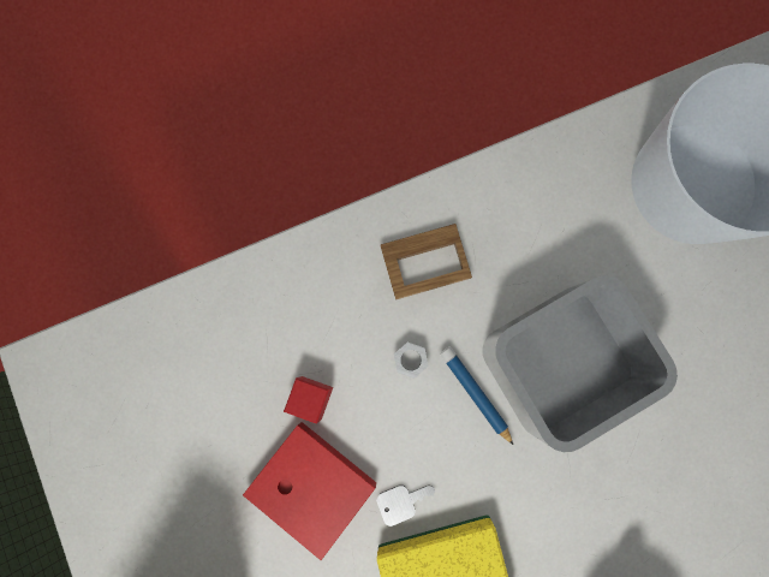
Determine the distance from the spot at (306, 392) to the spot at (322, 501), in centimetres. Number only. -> 8.5
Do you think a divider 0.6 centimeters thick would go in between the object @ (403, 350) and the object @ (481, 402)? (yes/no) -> yes
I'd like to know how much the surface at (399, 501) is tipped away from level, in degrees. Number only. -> 0
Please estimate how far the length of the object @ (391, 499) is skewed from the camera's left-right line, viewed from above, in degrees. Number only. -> 22
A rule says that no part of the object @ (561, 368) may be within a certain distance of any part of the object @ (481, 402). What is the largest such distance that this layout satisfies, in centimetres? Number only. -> 1.1
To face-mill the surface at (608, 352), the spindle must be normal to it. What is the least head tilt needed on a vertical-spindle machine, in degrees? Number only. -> 0
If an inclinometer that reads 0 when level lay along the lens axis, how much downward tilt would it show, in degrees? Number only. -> 83
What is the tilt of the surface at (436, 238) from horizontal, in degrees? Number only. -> 1
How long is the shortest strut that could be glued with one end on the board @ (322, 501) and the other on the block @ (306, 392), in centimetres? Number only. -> 0.7
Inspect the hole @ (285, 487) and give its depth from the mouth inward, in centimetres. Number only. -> 0.7
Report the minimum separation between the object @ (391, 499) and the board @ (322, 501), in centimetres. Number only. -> 0.7
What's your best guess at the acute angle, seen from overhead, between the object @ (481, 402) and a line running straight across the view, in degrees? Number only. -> 55
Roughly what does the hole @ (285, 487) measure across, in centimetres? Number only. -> 1.1
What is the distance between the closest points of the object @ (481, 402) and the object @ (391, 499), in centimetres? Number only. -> 6.6
